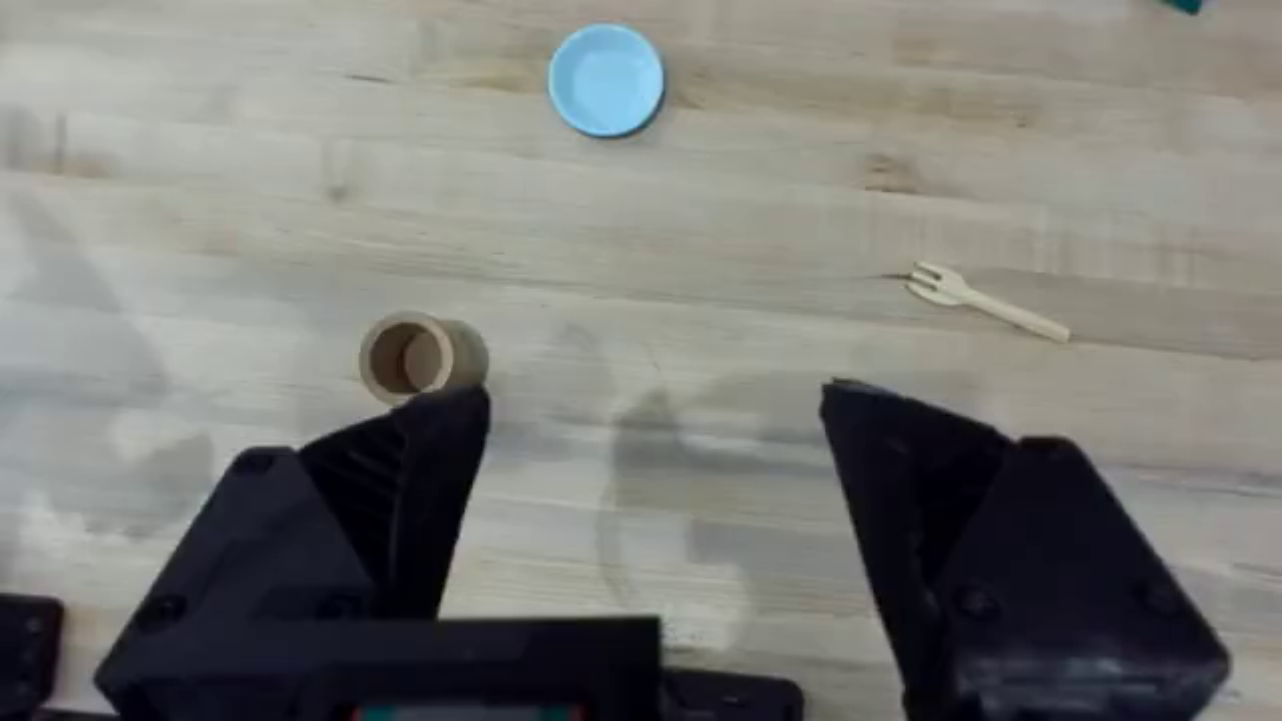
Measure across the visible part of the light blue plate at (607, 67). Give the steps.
True size ≈ 7.8 cm
Opposite edges: (549, 81), (664, 81)
Size in the image = 664 - 549 = 115 px
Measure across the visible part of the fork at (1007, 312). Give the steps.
True size ≈ 11.4 cm
Opposite edges: (909, 273), (1068, 336)
Size in the image = √((1068 - 909)² + (336 - 273)²) = 171 px
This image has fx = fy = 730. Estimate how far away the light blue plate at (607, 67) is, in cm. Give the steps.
Distance from the camera = focal length × true size / size in the image = 730 × 7.8 / 115 = 49.5 cm
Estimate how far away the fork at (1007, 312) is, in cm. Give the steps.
Distance from the camera = focal length × true size / size in the image = 730 × 11.4 / 171 = 48.7 cm
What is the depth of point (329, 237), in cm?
50.8
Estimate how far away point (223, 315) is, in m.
0.505
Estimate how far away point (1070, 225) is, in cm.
50.5
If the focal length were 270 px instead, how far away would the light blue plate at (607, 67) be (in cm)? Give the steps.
Distance from the camera = focal length × true size / size in the image = 270 × 7.8 / 115 = 18.3 cm
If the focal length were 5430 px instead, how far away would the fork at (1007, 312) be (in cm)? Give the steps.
Distance from the camera = focal length × true size / size in the image = 5430 × 11.4 / 171 = 362.0 cm
